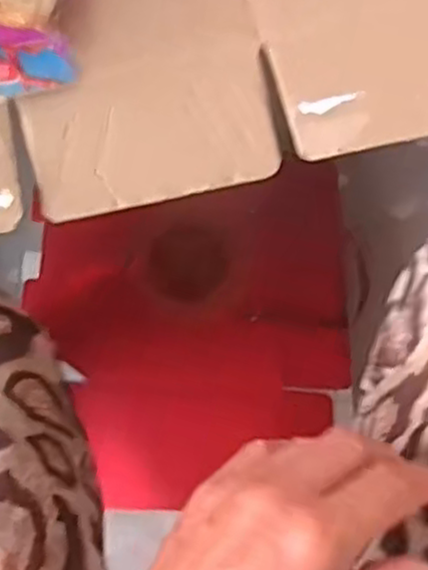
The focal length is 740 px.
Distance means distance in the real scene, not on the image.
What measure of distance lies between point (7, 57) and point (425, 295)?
25.3cm

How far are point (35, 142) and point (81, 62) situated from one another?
0.052 metres

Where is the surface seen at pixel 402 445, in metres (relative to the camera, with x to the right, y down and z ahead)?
(0.095, 0.081, 0.381)

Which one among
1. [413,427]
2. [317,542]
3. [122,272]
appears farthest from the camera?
[122,272]

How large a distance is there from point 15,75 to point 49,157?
0.047 m

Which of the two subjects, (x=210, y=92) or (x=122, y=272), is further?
(x=122, y=272)

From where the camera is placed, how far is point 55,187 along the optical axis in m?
0.407

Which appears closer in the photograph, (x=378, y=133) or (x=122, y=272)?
(x=378, y=133)

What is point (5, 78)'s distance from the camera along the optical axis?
38.0 centimetres

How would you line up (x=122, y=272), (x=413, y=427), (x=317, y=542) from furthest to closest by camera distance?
(x=122, y=272), (x=413, y=427), (x=317, y=542)

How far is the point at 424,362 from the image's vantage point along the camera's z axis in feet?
1.221

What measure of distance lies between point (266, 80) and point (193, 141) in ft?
0.175

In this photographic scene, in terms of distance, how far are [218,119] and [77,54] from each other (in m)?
0.086

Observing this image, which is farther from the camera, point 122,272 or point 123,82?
point 122,272

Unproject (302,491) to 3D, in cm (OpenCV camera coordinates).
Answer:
(3.4, 7.9, 29.1)

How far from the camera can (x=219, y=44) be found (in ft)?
1.351

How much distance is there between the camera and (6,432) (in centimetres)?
35.1

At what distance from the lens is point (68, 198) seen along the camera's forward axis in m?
0.408

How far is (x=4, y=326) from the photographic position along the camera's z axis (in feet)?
1.221

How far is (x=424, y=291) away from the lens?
0.379m

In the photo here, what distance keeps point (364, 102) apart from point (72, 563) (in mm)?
283

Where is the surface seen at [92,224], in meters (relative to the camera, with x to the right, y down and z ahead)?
(-0.126, -0.063, 0.759)

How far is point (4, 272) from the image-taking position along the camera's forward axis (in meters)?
0.866
